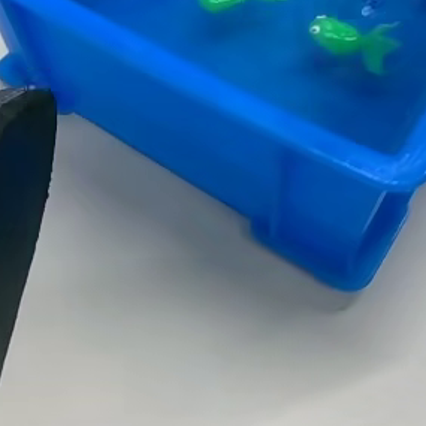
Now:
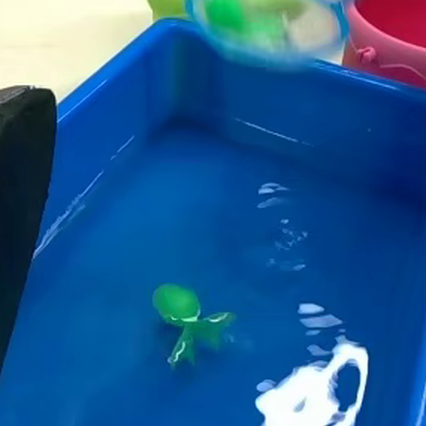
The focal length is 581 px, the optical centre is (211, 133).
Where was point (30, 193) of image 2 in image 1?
on the gripper
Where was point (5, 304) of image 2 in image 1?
on the gripper
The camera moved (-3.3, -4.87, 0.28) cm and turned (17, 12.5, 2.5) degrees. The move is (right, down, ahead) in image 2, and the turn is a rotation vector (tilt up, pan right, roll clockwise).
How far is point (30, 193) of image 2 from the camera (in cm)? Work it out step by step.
Match in image 1: it moves with the camera, so can't triangulate
Depth by eye: about 8.1 cm
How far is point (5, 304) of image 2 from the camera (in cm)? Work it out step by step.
Match in image 1: it moves with the camera, so can't triangulate
Depth by eye: about 7.2 cm
